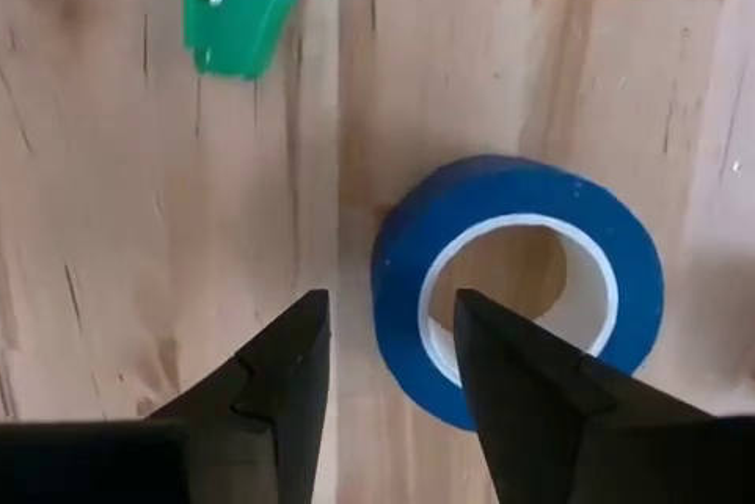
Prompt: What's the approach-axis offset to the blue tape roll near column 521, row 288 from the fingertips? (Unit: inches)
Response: Approx. 1.0 inches.

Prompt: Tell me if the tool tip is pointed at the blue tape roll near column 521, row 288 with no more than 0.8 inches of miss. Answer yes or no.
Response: no

